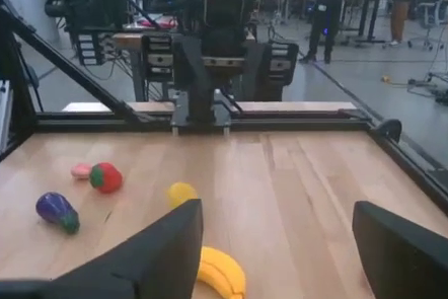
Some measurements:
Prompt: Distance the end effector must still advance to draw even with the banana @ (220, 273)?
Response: Looks like 18.4 centimeters.

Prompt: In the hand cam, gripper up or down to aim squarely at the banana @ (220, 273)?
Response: Down, in its own frame.

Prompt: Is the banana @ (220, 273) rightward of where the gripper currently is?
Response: No.

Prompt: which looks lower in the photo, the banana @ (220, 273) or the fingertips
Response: In the photo, the banana @ (220, 273) appears lower than the fingertips.

